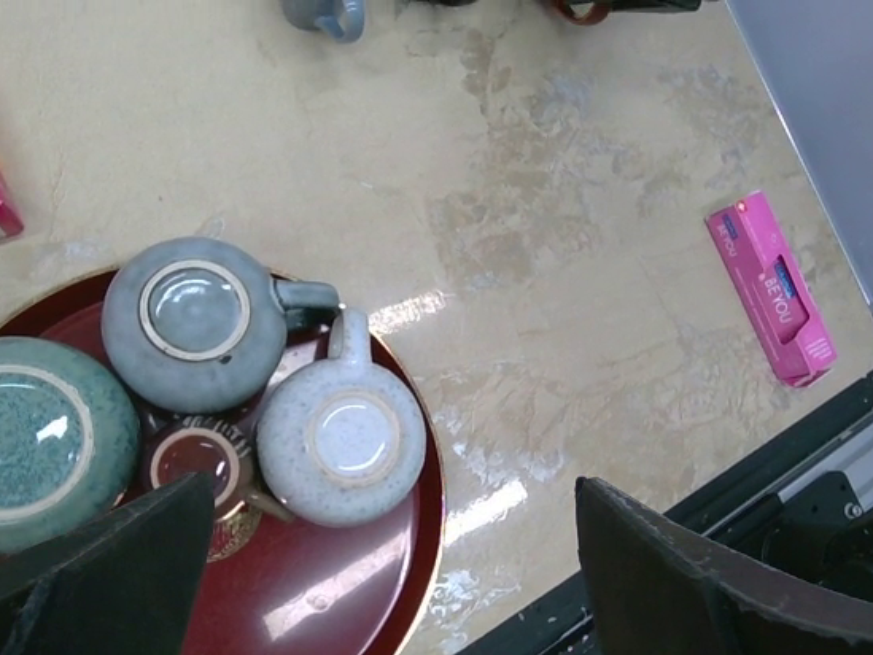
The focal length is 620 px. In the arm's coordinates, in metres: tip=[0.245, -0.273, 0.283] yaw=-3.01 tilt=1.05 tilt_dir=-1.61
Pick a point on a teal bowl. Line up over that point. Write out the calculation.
Teal bowl: at (23, 430)
Going straight down, the gripper lands at: (302, 496)
Gap right in the image ≈ -0.130 m
Gap up in the image ≈ 0.028 m
Image right, in the arm's axes = (cos(yaw), sin(yaw)) = (cos(-3.01), sin(-3.01)) = (-0.991, -0.131)
Image up, in the arm's axes = (-sin(yaw), cos(yaw)) = (0.131, -0.991)
Move = gap right × image right + gap up × image up = -0.130 × (-0.991, -0.131) + 0.028 × (0.131, -0.991) = (0.132, -0.011) m
Target = tip + move = (0.245, -0.273) + (0.132, -0.011) = (0.377, -0.284) m
Distance to move = √(0.132² + (-0.011)²) = 0.132 m
Lined up before the move (within 0.02 m)? 0.132 ≥ 0.02, so no
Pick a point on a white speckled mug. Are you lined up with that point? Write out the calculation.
White speckled mug: at (341, 428)
Going straight down, the gripper lands at: (302, 496)
Gap right in the image ≈ 0.017 m
Gap up in the image ≈ 0.035 m
Image right, in the arm's axes = (cos(yaw), sin(yaw)) = (cos(-3.01), sin(-3.01)) = (-0.991, -0.131)
Image up, in the arm's axes = (-sin(yaw), cos(yaw)) = (0.131, -0.991)
Move = gap right × image right + gap up × image up = 0.017 × (-0.991, -0.131) + 0.035 × (0.131, -0.991) = (-0.012, -0.037) m
Target = tip + move = (0.245, -0.273) + (-0.012, -0.037) = (0.233, -0.310) m
Distance to move = √((-0.012)² + (-0.037)²) = 0.039 m
Lined up (within 0.02 m)? 0.039 ≥ 0.02, so no
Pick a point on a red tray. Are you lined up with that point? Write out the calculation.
Red tray: at (309, 612)
Going straight down, the gripper lands at: (302, 496)
Gap right in the image ≈ 0.016 m
Gap up in the image ≈ -0.073 m
Image right, in the arm's axes = (cos(yaw), sin(yaw)) = (cos(-3.01), sin(-3.01)) = (-0.991, -0.131)
Image up, in the arm's axes = (-sin(yaw), cos(yaw)) = (0.131, -0.991)
Move = gap right × image right + gap up × image up = 0.016 × (-0.991, -0.131) + (-0.073) × (0.131, -0.991) = (-0.025, 0.070) m
Target = tip + move = (0.245, -0.273) + (-0.025, 0.070) = (0.220, -0.203) m
Distance to move = √((-0.025)² + 0.070²) = 0.074 m
Lined up (within 0.02 m)? 0.074 ≥ 0.02, so no
